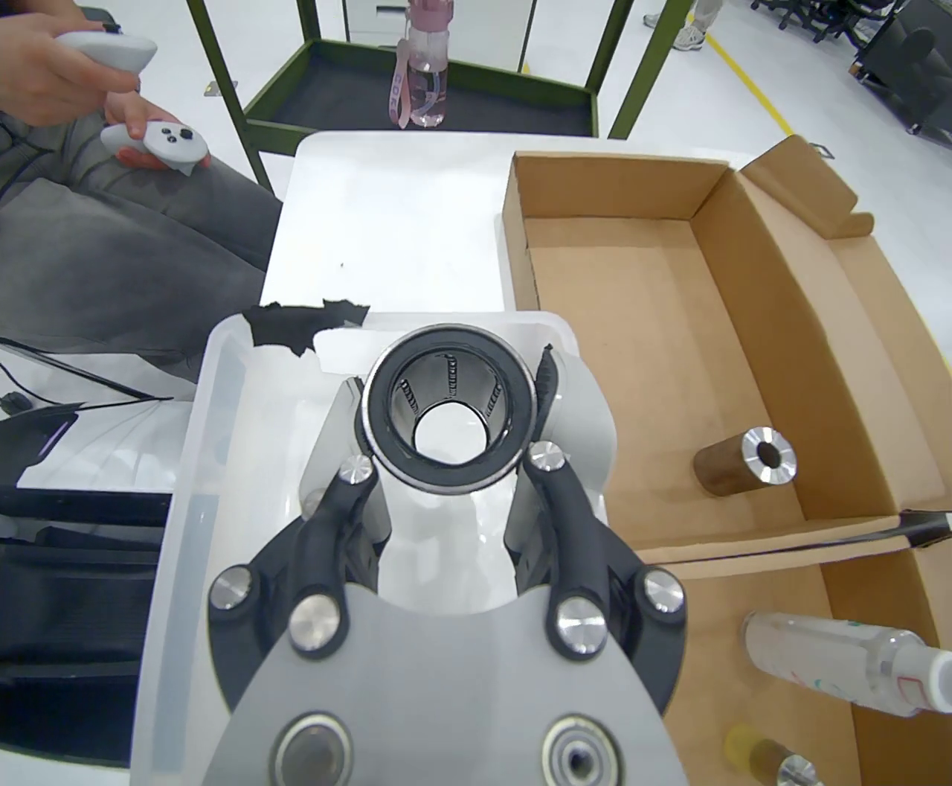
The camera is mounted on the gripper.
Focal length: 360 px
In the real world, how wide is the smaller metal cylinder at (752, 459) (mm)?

Probably around 38mm.

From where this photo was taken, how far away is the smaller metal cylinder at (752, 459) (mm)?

I'd say 218mm.

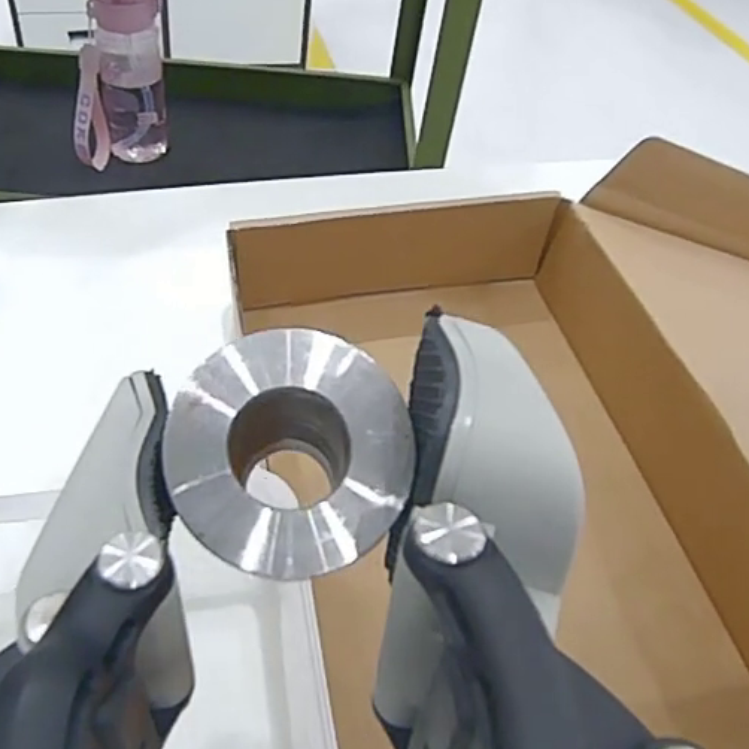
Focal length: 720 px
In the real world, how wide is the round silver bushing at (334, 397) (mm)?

Probably around 38mm.

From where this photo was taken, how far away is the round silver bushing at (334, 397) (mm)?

I'd say 114mm.

